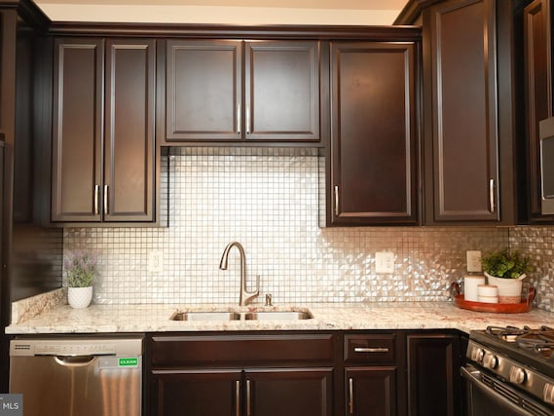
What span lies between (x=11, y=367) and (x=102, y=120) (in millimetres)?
1262

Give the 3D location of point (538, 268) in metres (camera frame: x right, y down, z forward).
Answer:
(1.46, 0.34, 2.51)

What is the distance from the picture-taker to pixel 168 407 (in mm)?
2020

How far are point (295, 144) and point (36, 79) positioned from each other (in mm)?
1403

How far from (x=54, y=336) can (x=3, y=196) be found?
685mm

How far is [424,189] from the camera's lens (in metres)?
2.39

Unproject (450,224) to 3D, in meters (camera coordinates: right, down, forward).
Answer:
(0.89, 0.09, 2.30)

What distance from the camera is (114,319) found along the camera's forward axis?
85.8 inches

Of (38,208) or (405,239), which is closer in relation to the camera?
(38,208)

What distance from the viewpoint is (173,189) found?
105 inches

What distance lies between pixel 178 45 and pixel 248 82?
1.39 ft

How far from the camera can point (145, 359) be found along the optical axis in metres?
2.03

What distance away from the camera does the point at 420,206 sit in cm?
241

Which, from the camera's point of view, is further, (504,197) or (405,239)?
(405,239)

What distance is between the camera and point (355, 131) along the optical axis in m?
2.41

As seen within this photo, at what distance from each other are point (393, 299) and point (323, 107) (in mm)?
1230

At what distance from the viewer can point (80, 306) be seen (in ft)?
8.04

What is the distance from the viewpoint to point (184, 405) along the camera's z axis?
6.65ft

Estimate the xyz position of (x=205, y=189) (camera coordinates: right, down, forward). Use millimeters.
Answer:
(-430, -112, 2668)

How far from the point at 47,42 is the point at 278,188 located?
1494mm

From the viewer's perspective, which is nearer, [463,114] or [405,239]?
[463,114]
